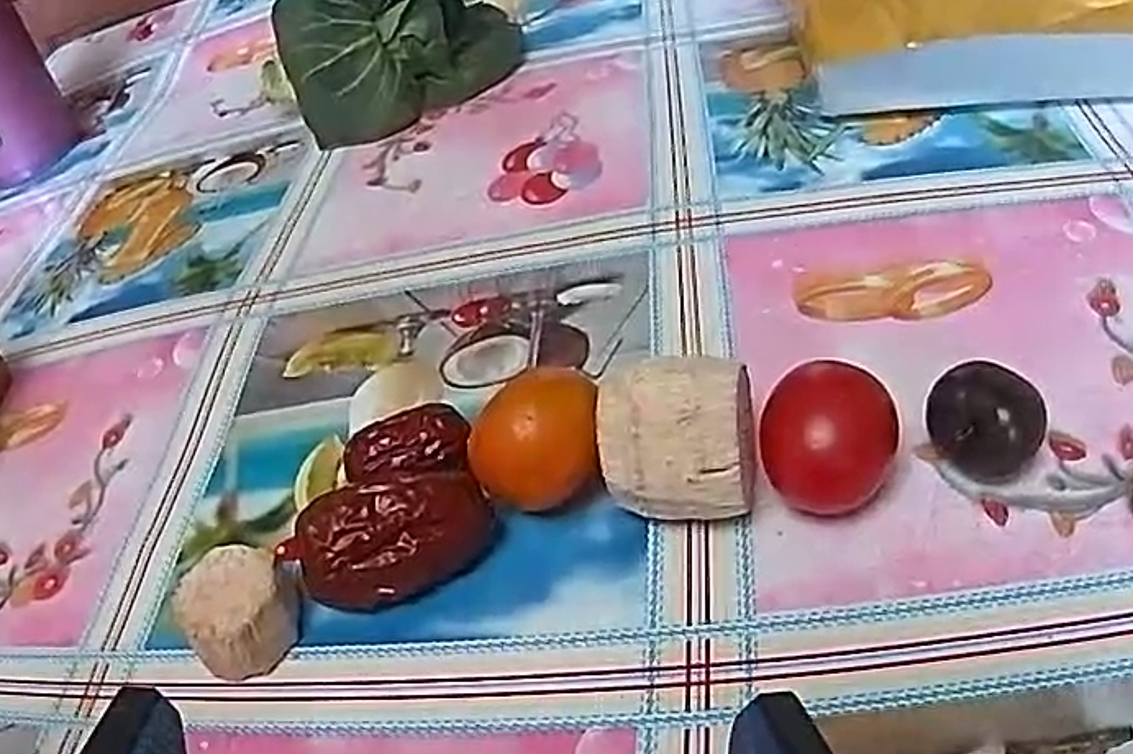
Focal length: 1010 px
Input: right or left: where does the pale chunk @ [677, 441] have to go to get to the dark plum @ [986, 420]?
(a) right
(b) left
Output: a
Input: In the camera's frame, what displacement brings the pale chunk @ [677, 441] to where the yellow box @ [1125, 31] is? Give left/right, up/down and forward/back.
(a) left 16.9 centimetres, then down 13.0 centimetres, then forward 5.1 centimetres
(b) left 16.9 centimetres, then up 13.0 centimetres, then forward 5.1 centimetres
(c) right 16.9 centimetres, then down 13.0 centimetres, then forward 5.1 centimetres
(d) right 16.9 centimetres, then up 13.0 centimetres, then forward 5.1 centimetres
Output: d
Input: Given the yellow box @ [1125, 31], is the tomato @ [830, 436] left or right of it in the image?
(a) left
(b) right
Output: a
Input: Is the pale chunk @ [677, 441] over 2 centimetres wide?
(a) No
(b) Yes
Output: b
